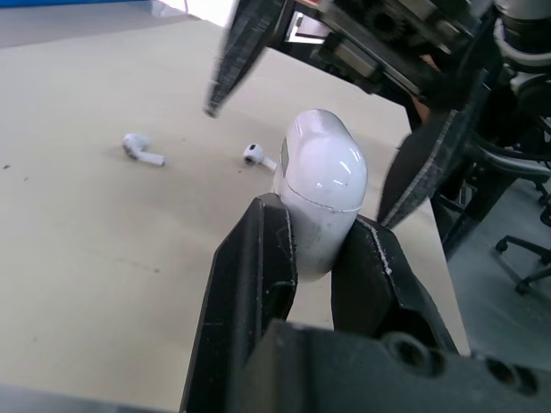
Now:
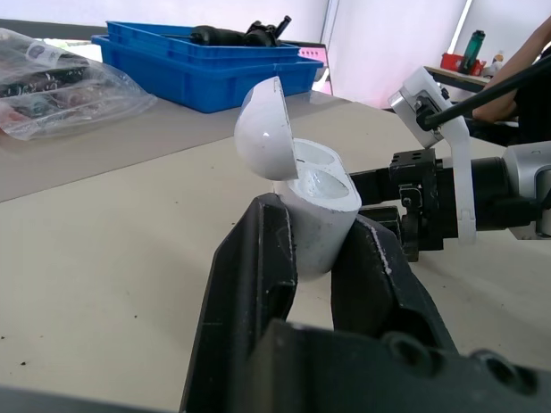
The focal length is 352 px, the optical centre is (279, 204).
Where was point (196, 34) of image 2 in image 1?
out of view
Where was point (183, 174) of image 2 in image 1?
out of view
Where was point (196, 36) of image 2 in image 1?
out of view
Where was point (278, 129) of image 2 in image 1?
moved
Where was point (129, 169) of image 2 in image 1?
out of view
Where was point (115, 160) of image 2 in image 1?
out of view
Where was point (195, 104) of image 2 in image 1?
out of view
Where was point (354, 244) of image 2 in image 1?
on the gripper
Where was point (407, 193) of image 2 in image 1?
moved
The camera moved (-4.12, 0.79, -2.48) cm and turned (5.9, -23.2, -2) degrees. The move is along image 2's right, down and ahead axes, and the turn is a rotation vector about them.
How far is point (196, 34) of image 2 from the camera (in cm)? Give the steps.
Same point in image 1: out of view, so can't triangulate
Estimated depth ~ 52.7 cm
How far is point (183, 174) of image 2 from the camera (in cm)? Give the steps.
Same point in image 1: out of view, so can't triangulate
Estimated depth ~ 31.5 cm
